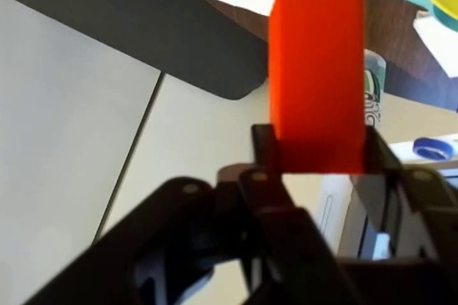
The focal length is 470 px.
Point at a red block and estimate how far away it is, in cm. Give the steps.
Position in the image: (316, 21)
Edge pixels: (269, 84), (362, 83)
Apparent span = √((362 − 269)² + (84 − 83)²) = 93 px
True span ≈ 3.1 cm
Distance = focal length × true span / apparent span = 470 × 3.1 / 93 = 15.7 cm
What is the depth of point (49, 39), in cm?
159.6
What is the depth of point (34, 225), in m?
1.539
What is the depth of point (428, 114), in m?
1.125
